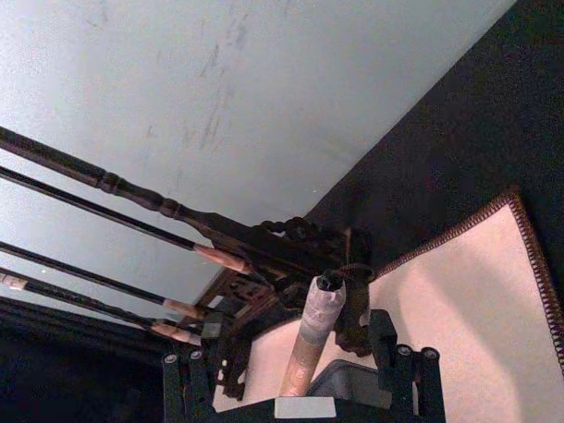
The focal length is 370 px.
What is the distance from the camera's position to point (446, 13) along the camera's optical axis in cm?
27.1

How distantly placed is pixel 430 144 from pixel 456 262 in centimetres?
11.1

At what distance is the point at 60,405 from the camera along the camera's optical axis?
0.91m

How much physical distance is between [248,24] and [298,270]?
0.20 m

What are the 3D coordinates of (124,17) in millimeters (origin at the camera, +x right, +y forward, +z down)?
(-136, 309, -168)

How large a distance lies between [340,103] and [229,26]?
0.12 metres

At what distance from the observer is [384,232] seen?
29.7 cm

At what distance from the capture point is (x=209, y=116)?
38.5cm

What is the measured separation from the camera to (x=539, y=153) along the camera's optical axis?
0.623ft

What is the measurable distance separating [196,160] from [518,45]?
1.098 feet

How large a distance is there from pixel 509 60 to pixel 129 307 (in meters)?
0.92

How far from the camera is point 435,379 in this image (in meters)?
0.12

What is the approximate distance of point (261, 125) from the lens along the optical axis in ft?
1.26

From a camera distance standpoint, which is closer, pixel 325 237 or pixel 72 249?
pixel 325 237

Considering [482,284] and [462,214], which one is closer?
[482,284]

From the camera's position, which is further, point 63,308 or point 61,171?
point 63,308

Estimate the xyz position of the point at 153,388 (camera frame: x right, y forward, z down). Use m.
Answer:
(-0.360, 1.013, 0.495)

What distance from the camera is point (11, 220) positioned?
0.63 metres

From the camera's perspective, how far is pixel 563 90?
19.0cm

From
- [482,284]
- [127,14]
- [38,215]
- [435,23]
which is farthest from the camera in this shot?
[38,215]

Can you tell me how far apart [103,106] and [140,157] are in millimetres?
78

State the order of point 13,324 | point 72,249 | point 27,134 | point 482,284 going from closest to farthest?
point 482,284 < point 27,134 < point 72,249 < point 13,324

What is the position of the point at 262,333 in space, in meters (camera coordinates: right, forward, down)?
(-0.025, 0.463, 0.156)
